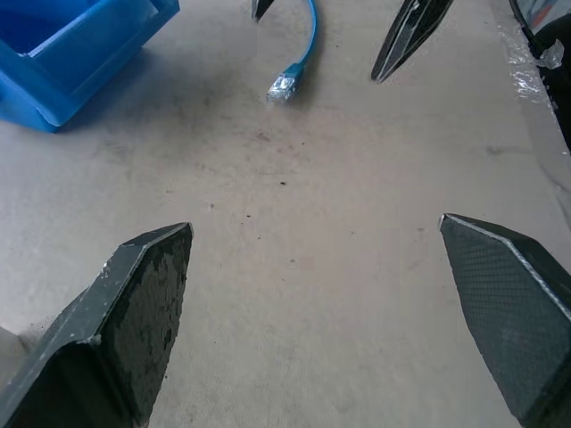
Relative to the camera, the plug @ (284,85) sits at a depth of 216 mm.
The distance between the lens and the point at (494,147) is 204 mm.
Along the camera's viewing axis, the point at (141,89) is 216 mm out.
When the point at (516,381) and the point at (136,145) are compared by camera distance, the farther is the point at (136,145).
Between the point at (93,160) and the point at (145,399), the one more in the foreground is the point at (145,399).
The z-distance from the camera to the point at (393,31) is 175 mm.
